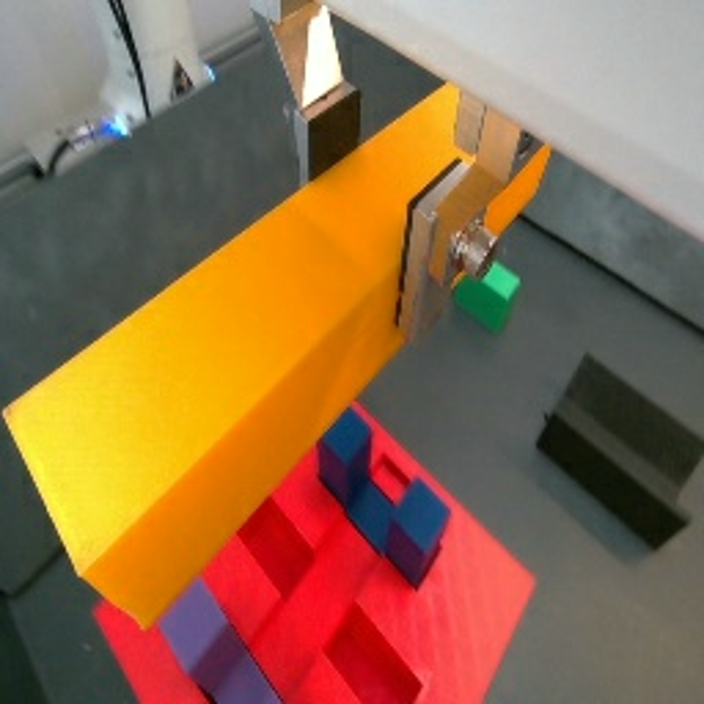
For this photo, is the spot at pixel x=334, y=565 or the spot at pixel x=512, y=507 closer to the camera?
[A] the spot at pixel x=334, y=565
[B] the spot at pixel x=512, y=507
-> A
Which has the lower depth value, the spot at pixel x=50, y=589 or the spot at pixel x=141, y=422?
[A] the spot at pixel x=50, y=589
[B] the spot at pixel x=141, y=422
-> B
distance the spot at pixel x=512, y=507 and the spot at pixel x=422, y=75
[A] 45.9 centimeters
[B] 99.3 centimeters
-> A
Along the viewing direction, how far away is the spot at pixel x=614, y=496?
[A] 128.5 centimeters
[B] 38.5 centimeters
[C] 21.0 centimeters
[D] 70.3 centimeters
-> B
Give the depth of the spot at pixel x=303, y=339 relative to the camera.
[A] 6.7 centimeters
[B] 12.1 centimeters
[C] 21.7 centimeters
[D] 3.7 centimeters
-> B
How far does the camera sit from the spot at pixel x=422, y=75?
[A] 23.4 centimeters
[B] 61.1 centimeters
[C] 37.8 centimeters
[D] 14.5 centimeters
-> B
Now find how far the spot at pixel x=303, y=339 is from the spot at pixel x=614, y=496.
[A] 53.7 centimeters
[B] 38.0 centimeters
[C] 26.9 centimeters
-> B
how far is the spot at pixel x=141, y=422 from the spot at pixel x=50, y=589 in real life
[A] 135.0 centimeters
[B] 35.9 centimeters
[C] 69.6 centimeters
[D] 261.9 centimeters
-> B
